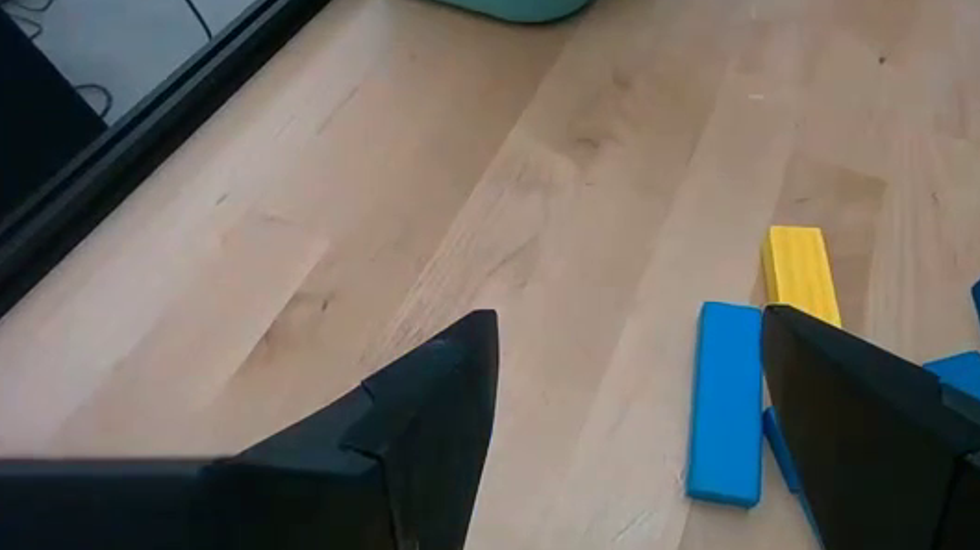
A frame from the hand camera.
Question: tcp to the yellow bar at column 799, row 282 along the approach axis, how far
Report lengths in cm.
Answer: Looks like 13.5 cm.

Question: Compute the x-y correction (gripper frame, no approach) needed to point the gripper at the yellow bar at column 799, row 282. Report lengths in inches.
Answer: The gripper should go 3.3 in right and 1.8 in down.

